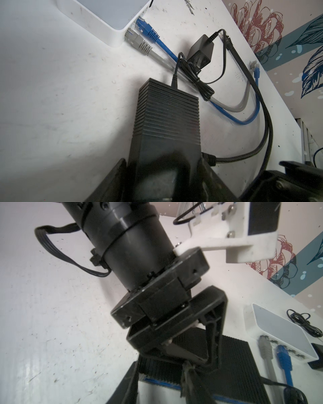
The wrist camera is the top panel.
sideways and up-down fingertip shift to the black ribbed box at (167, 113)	right by 1 cm, up by 3 cm
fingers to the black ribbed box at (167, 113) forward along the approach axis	3 cm
